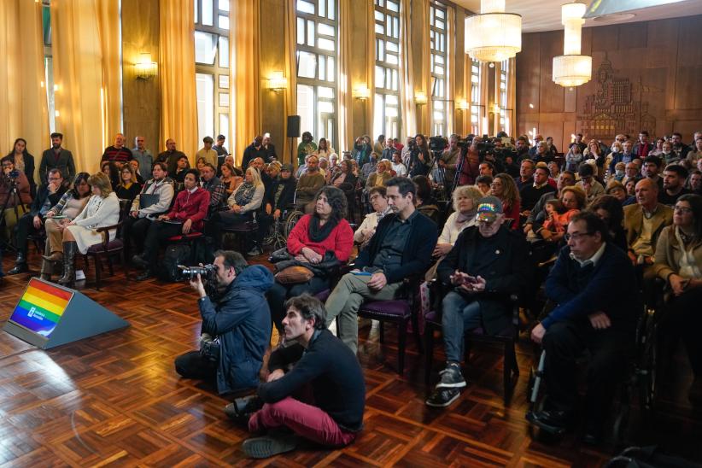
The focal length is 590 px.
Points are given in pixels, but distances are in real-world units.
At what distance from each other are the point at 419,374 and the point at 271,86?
8.19m

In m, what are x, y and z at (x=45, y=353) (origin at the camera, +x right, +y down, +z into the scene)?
(-2.08, 0.81, 4.04)

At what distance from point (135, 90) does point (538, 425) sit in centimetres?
775

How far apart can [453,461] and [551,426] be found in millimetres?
537

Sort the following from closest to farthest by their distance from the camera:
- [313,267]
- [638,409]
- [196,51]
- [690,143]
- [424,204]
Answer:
[638,409] < [313,267] < [424,204] < [196,51] < [690,143]

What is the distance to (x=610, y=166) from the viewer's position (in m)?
10.4

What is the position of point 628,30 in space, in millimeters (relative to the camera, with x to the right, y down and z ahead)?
(8904, -6524, 18984)

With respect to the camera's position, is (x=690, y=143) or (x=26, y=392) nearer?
(x=26, y=392)

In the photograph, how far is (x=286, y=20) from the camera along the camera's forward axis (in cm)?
1098

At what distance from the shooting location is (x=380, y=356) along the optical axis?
398cm

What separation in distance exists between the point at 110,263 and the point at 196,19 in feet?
17.4

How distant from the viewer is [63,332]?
4.18 meters

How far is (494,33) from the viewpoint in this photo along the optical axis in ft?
25.0

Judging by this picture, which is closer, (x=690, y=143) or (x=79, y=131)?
(x=79, y=131)

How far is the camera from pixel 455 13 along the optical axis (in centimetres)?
1730

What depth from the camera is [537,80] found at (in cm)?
2073

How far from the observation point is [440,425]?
9.90ft

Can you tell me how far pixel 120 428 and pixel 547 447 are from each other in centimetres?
210

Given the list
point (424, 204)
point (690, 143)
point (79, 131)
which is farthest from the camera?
point (690, 143)

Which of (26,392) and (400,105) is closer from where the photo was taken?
(26,392)

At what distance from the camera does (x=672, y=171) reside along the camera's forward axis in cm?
475

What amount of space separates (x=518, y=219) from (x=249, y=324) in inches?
105

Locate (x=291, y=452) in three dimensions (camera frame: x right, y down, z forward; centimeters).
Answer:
(-28, 101, 275)
